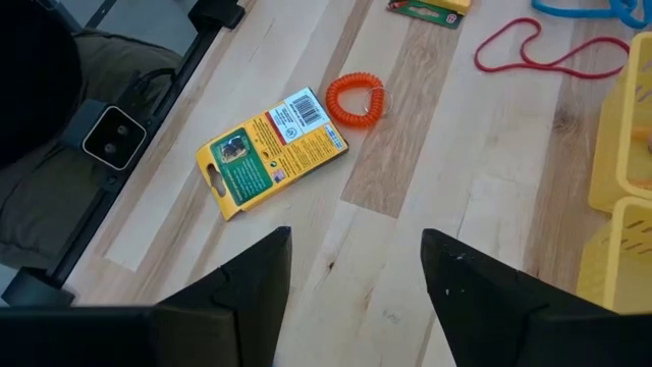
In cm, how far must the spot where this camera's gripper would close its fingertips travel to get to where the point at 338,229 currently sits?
14.0

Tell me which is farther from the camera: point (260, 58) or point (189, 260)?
point (260, 58)

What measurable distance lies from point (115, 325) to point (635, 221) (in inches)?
9.50

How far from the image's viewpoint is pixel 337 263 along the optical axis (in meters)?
0.240

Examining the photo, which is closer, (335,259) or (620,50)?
(335,259)

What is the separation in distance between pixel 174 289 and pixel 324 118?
0.176 m

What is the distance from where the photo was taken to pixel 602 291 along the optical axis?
0.162m

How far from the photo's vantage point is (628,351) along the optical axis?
41mm

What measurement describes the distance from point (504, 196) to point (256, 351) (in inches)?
8.80

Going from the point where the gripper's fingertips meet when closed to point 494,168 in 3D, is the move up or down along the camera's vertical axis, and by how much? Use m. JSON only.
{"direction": "up", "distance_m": 0.030}

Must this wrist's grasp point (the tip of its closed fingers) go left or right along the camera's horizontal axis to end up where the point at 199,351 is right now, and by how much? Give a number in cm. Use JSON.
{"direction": "left", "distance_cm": 2.8}

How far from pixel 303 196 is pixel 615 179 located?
7.68 inches

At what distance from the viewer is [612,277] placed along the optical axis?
6.31 inches

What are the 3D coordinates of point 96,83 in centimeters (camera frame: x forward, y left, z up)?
(61.3, 42.9, 18.9)

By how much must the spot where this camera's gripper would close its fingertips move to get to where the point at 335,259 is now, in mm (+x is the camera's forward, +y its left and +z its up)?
(132, 4, -36)

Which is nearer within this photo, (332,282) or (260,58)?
(332,282)

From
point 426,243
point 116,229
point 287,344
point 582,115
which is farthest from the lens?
point 116,229

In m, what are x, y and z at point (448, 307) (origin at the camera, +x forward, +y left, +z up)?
(0.087, -0.032, -0.032)

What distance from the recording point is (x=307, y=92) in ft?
0.931

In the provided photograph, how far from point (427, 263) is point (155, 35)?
1824mm

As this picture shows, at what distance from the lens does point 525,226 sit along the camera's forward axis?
23.0cm

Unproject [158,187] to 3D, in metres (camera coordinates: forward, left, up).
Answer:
(0.284, 0.144, -0.002)

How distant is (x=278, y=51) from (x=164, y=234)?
7.72 inches

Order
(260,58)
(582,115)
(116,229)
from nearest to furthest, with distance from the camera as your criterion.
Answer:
(582,115)
(116,229)
(260,58)

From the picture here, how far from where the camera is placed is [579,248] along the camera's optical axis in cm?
22.0

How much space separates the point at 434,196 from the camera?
24.7 cm

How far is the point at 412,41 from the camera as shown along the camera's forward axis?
30.1 centimetres
